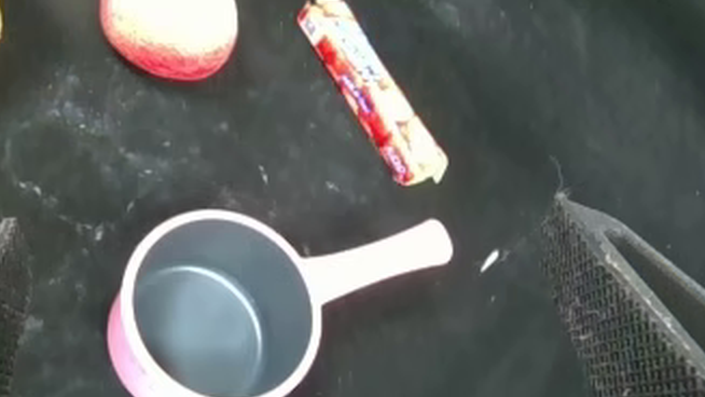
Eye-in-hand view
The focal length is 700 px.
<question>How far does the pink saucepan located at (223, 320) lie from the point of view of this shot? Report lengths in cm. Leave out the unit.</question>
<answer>33.7</answer>
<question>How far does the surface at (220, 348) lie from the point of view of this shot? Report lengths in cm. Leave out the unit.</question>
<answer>33.0</answer>
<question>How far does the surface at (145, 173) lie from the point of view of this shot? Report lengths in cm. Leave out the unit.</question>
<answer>35.3</answer>
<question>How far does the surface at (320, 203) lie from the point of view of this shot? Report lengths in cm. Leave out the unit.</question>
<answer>39.8</answer>
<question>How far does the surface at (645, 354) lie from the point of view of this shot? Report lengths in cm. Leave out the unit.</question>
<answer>10.3</answer>
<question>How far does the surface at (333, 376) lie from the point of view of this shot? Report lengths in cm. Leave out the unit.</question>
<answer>35.4</answer>
